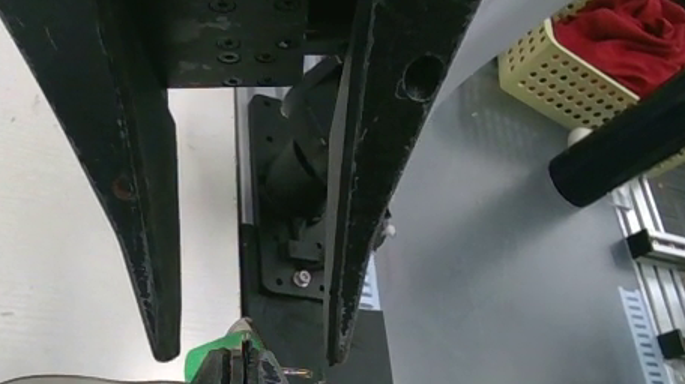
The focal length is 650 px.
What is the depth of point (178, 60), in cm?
16.0
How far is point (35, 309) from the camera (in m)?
0.439
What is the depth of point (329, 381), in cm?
51.6
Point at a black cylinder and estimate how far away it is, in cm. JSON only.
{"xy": [660, 122], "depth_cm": 65.5}
